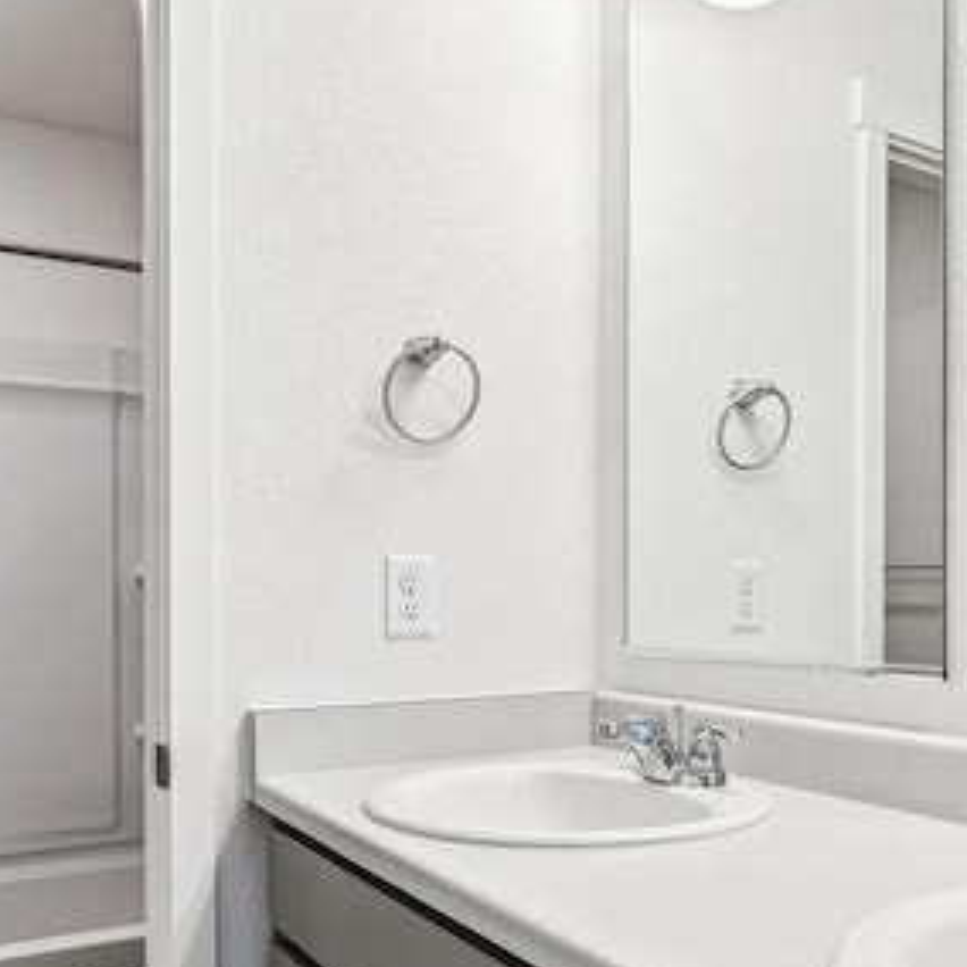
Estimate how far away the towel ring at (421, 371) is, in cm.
150.9
